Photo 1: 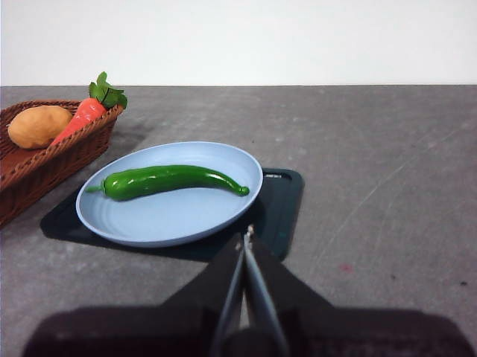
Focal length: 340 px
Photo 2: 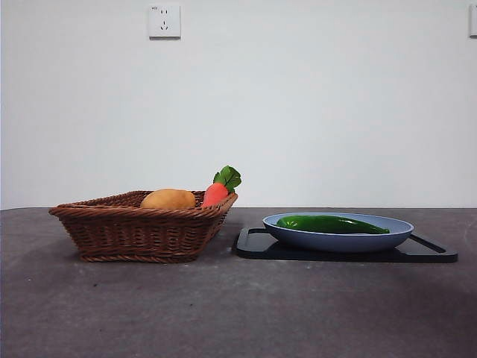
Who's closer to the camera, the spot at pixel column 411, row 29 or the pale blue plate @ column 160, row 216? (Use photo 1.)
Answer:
the pale blue plate @ column 160, row 216
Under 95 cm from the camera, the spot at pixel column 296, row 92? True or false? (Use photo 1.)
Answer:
true
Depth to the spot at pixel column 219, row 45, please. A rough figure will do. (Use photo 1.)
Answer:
73 cm
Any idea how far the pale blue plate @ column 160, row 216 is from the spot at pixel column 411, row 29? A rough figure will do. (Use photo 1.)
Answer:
58 cm
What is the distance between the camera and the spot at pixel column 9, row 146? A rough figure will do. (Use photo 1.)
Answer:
51 cm
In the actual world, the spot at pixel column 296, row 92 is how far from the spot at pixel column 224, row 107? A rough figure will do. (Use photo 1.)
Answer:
15 cm
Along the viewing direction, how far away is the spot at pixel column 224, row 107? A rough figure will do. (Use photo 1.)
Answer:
65 cm
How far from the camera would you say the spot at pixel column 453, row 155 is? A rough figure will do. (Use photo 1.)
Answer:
42 cm
